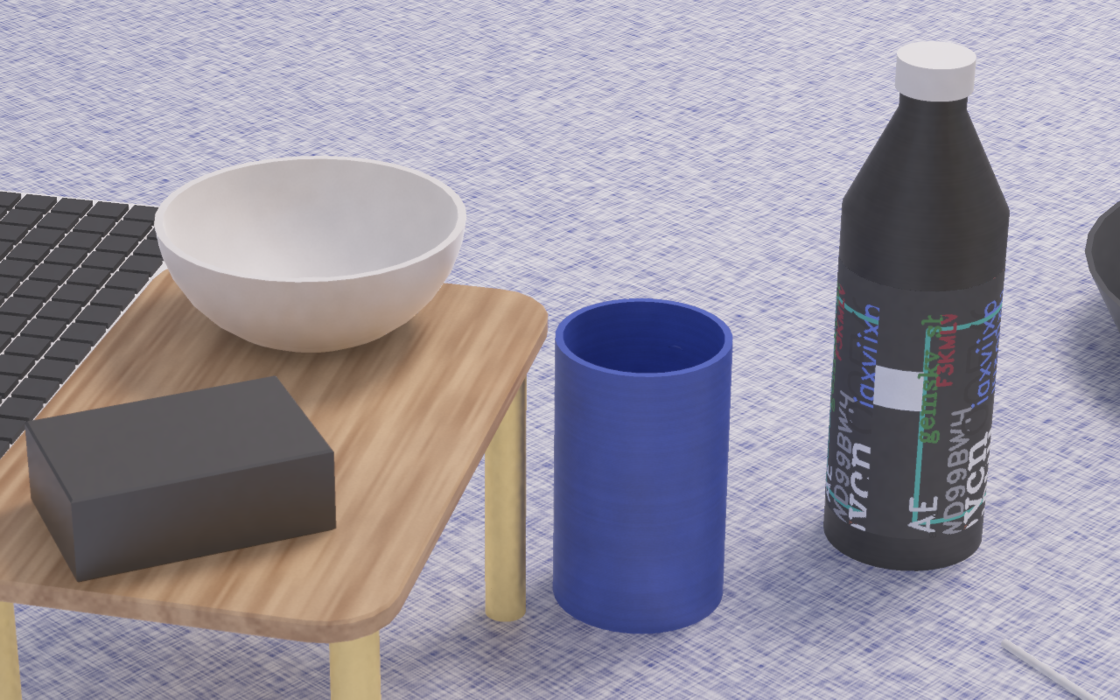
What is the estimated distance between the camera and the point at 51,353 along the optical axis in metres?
1.288

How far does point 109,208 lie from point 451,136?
217 mm

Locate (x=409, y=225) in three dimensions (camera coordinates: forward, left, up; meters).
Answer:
(1.085, 0.056, 0.047)

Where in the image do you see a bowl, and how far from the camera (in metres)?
[311, 241], 1.095 metres

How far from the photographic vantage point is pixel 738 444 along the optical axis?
125.2cm

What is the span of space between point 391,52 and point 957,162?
643 mm

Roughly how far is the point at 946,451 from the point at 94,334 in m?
0.403

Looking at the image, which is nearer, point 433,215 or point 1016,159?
point 433,215

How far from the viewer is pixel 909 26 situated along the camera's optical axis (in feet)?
5.659

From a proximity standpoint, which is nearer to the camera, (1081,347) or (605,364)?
(605,364)

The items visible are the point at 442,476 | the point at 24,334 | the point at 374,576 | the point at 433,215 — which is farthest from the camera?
the point at 24,334

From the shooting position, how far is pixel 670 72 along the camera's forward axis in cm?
165.4

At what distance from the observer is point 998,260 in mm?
1112

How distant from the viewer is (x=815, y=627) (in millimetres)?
1119

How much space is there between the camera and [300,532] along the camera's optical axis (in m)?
0.924

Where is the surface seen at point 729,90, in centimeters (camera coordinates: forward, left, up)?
(162.9, -9.6, 14.7)

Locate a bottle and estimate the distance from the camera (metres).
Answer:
(917, 328), 1.109 metres

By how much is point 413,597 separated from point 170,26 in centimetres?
66.9

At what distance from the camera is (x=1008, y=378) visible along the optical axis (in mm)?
1311
